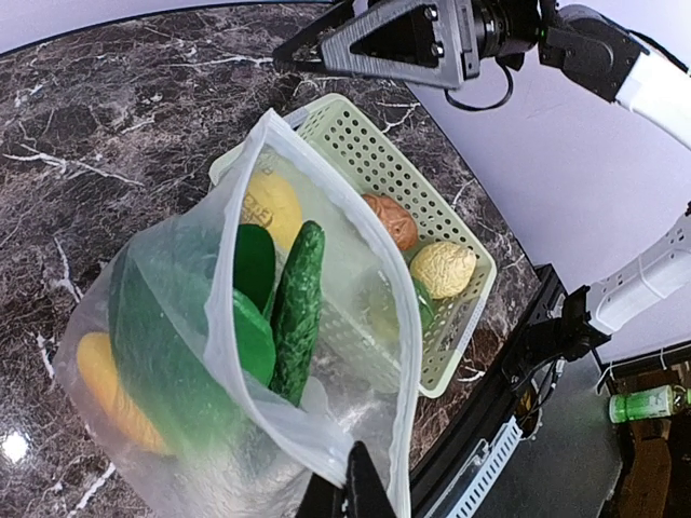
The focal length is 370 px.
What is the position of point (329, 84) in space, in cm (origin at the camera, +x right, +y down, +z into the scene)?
(-1.0, -27.5, 53.6)

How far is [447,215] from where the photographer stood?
0.431 metres

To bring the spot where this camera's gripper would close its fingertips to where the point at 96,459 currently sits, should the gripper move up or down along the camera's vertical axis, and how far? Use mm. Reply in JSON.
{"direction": "down", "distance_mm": 114}

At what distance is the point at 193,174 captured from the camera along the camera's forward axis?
375 millimetres

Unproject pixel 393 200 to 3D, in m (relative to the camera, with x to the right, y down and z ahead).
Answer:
(0.067, -0.071, 0.429)

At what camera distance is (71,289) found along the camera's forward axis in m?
0.275

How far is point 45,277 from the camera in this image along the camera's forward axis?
265 mm

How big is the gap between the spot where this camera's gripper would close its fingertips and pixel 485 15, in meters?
0.267

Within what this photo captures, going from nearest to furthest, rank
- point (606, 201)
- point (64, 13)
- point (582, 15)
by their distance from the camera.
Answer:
point (582, 15), point (64, 13), point (606, 201)

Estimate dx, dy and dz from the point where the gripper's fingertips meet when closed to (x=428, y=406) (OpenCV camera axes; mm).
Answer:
(108, 121, 320)

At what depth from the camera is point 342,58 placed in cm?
17.5

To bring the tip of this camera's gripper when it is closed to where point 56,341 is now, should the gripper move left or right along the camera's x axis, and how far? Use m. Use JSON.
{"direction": "left", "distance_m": 0.245}

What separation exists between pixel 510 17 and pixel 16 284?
0.464 meters

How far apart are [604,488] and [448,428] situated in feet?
1.725

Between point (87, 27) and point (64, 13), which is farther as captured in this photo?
point (87, 27)

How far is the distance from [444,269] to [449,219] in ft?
0.219

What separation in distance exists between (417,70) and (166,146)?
0.299 metres

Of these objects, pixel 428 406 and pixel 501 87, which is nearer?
pixel 428 406

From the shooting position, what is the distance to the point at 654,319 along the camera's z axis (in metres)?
0.543

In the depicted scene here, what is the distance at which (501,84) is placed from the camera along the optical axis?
0.577m

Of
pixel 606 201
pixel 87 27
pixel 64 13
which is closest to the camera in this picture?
pixel 64 13

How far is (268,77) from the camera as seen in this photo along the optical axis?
0.480 metres

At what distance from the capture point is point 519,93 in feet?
1.857

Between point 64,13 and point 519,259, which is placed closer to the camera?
point 64,13

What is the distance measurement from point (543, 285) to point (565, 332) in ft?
0.706

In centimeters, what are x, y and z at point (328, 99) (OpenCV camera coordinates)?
(-0.8, -18.3, 39.6)

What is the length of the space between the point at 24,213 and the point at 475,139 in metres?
0.729
